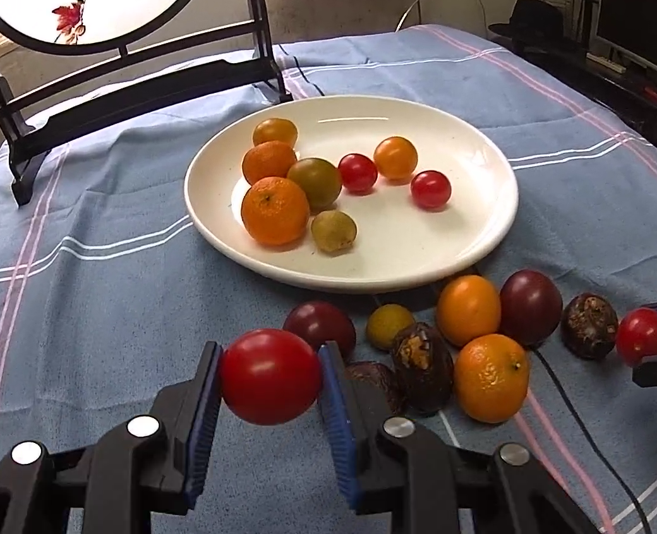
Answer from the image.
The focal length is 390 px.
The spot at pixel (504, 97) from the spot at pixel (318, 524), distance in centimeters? 51.4 centimeters
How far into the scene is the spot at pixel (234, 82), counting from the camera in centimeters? 43.9 centimeters
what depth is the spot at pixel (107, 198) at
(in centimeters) 32.8 centimeters
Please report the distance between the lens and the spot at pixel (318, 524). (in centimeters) 14.5 centimeters
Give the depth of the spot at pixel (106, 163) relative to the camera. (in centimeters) 36.7 centimeters
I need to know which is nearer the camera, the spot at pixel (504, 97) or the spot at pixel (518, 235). The spot at pixel (518, 235)
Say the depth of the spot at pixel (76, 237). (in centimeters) 27.3 centimeters
